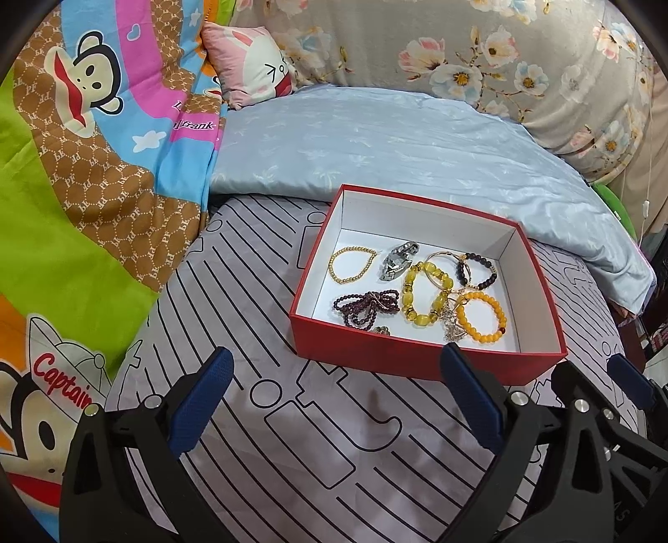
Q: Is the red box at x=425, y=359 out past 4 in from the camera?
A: yes
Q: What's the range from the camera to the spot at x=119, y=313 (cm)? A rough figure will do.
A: 21 cm
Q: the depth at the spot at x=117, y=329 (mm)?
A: 203 mm
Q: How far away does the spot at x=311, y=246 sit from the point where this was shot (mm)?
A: 298 mm
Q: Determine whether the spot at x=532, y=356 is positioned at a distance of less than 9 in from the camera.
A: yes
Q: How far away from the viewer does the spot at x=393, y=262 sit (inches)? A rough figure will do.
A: 11 in
